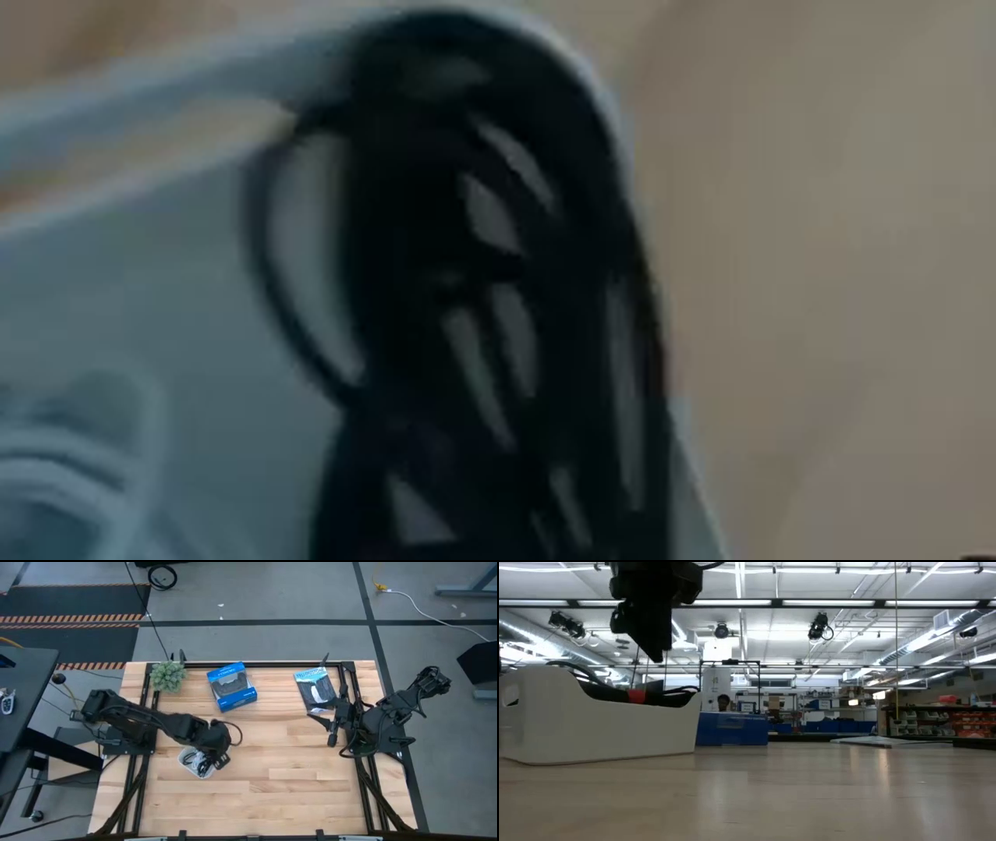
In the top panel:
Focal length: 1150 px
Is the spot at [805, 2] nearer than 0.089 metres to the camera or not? nope
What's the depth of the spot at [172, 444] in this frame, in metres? ~0.206 metres
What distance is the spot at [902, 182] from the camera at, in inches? ~8.7 inches
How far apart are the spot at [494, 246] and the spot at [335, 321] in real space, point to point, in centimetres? ~4.1 centimetres
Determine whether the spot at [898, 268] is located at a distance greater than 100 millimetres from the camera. yep
